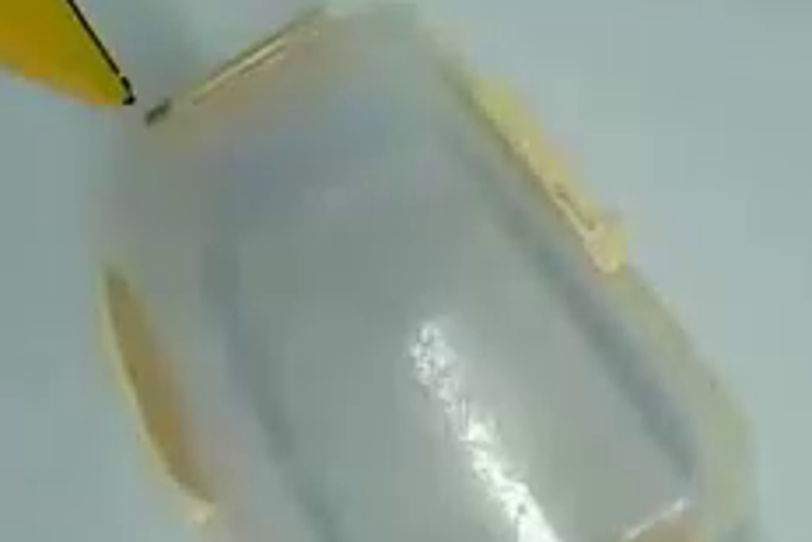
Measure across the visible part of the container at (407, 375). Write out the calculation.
Physical size ≈ 17.0 cm
Opposite edges: (184, 498), (612, 225)
Size in pixels = √((612 - 184)² + (498 - 225)²) = 508 px
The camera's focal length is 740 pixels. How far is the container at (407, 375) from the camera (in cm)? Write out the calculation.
Distance from the camera = focal length · physical size / size in pixels = 740 · 17.0 / 508 = 24.8 cm
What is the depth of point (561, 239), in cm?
24.2
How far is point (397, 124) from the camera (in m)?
0.276
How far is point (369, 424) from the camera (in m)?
0.228
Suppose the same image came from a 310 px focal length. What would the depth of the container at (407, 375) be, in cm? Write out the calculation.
Distance from the camera = focal length · physical size / size in pixels = 310 · 17.0 / 508 = 10.4 cm
